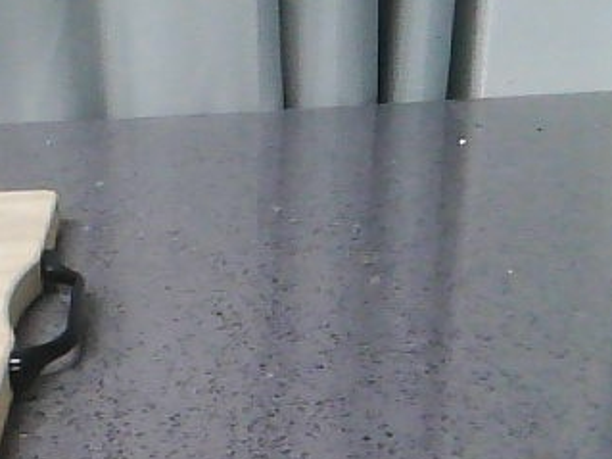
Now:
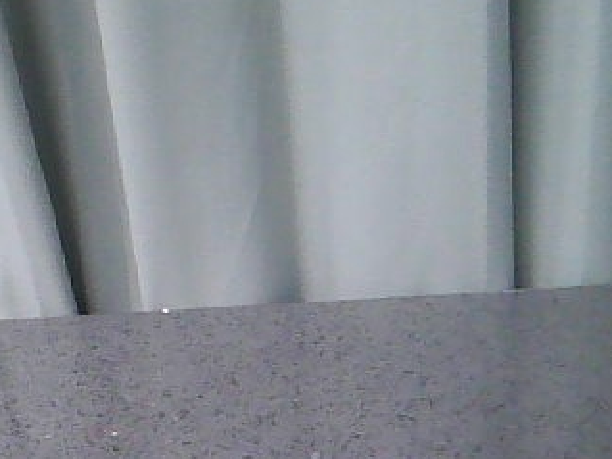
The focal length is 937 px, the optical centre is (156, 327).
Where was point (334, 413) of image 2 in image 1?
[119, 166]
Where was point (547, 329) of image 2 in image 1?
[303, 126]
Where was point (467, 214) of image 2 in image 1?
[241, 36]
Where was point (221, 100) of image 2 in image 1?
out of view
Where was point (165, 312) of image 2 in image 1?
out of view
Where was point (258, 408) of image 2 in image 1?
[54, 166]
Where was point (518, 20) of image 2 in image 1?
out of view
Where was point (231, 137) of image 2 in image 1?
out of view
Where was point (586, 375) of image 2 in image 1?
[326, 144]
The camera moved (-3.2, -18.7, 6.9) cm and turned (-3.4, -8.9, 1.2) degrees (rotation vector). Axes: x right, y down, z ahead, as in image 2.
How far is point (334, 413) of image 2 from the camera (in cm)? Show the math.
In image 1: (119, 166)
Lens distortion: small
With the camera's turn undone = (119, 166) rotated by (3.4, 8.9, -1.2) degrees = (261, 106)
Disparity in y = 106 − 413 = -307 px
Pixels from centre = 106 − 327 = -221 px
Depth = (focal length × move down − pixels from centre × move ahead) / disparity = (937 × (-18.7) − (-221) × 6.9) / (-307) = (-17521.9 − (-1524.9)) / (-307) = -15997 / (-307) = 52.1 cm
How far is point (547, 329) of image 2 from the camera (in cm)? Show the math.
In image 1: (303, 126)
Lens distortion: small
With the camera's turn undone = (303, 126) rotated by (3.4, 8.9, -1.2) degrees = (455, 53)
Disparity in y = 53 − 329 = -276 px
Pixels from centre = 53 − 327 = -274 px
Depth = (focal length × move down − pixels from centre × move ahead) / disparity = (937 × (-18.7) − (-274) × 6.9) / (-276) = (-17521.9 − (-1890.6)) / (-276) = -15631.3 / (-276) = 56.6 cm
